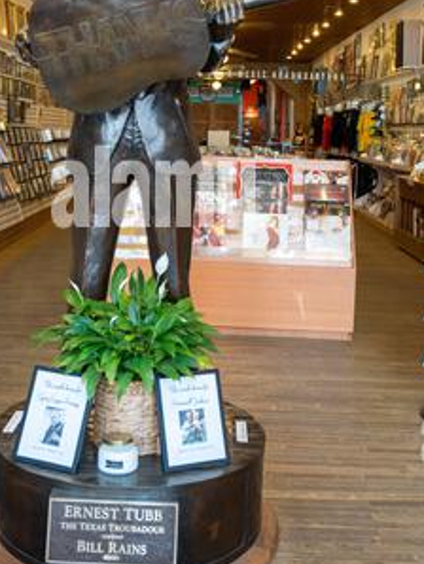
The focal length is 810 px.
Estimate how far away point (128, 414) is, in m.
2.457
